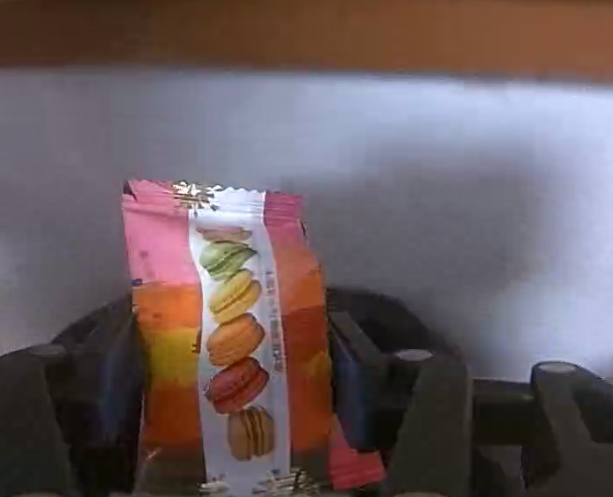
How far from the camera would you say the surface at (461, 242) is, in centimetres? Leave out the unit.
31.4
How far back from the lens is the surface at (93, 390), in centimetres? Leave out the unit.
9.0
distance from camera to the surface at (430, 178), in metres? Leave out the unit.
0.280
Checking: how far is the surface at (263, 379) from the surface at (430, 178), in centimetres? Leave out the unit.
17.5
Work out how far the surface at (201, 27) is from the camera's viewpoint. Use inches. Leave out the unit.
8.0
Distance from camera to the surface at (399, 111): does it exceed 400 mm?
No
